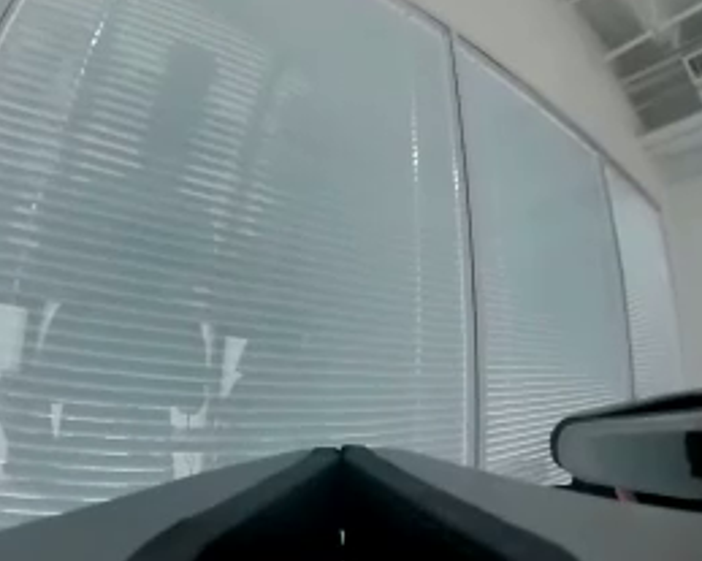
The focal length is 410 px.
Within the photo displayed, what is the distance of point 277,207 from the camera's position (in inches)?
29.56

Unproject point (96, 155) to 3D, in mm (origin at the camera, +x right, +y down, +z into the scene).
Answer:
(-404, -196, 567)

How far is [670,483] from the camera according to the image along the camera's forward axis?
130 mm

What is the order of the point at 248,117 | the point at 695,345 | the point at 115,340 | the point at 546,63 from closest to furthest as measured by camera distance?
1. the point at 115,340
2. the point at 248,117
3. the point at 546,63
4. the point at 695,345

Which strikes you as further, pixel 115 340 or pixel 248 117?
pixel 248 117

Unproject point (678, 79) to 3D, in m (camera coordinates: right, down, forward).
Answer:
(2.606, -1.565, 2.519)

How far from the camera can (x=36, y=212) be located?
1.653 ft

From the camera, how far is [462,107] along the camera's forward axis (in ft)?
3.921

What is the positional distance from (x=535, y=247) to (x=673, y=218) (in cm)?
253.5

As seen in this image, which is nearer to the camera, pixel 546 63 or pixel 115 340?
pixel 115 340

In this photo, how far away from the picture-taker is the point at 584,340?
4.500ft

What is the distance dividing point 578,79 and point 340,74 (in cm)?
184.8

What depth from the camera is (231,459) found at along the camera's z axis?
611mm

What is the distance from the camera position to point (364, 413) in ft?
2.556

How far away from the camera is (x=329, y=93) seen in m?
0.882

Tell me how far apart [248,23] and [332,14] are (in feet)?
0.886

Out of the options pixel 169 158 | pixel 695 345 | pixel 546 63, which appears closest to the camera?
pixel 169 158

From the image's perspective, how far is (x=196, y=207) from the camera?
2.153 ft

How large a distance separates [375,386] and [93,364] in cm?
51.1

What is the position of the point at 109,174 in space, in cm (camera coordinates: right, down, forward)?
(-38.1, -16.5, 57.7)

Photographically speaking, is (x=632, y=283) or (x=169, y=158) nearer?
(x=169, y=158)

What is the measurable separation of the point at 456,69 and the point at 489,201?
1.544ft

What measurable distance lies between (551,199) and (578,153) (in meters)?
0.525
